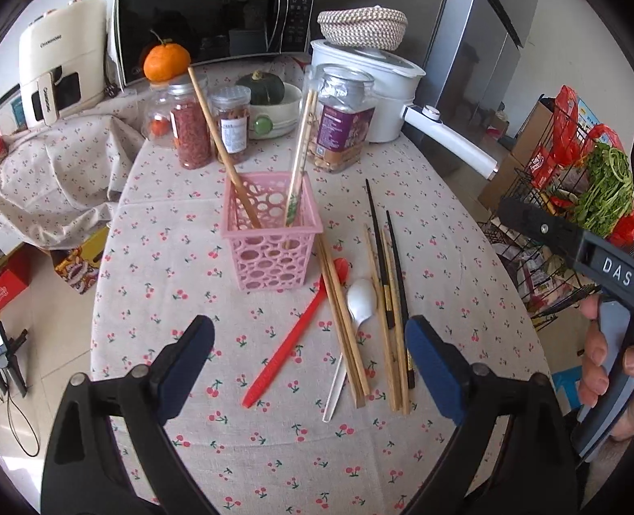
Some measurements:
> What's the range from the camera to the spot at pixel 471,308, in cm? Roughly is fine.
28 centimetres
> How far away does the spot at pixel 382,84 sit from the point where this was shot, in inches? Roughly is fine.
13 inches
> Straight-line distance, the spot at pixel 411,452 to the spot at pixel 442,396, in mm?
182 millimetres
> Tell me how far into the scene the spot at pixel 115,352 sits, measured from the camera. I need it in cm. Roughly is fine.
18 centimetres
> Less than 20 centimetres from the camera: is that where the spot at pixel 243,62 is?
no
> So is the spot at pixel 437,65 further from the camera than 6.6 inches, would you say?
yes
